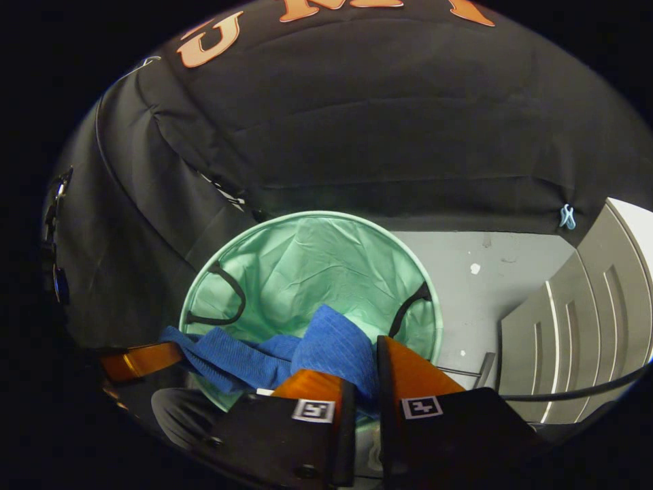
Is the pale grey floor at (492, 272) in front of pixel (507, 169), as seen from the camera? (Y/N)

N

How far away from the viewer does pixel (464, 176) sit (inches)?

27.1 inches

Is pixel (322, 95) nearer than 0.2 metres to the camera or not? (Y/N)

N

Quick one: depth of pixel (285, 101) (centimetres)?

56.5 centimetres

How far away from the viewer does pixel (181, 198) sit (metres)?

0.786 metres

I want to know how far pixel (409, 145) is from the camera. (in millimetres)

644 millimetres

